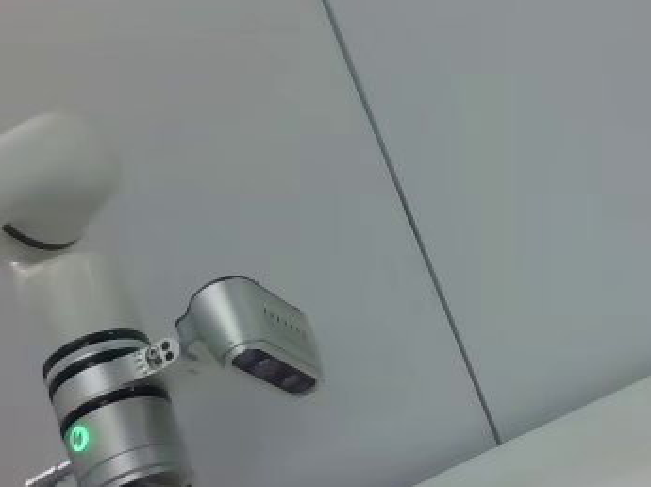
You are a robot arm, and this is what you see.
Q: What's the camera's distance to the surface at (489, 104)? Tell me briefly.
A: Depth: 91 cm.
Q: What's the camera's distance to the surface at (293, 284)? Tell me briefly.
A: Depth: 89 cm.
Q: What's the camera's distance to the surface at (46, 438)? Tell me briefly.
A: Depth: 86 cm.
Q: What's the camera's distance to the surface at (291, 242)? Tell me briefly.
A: Depth: 89 cm.
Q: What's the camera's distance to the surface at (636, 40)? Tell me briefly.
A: Depth: 92 cm.
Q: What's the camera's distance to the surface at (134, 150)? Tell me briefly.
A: Depth: 86 cm.
